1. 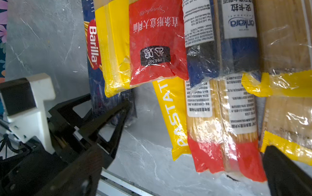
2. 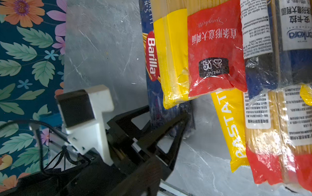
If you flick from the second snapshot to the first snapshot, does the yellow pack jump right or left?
left
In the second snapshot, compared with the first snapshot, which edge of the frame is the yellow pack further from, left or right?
left
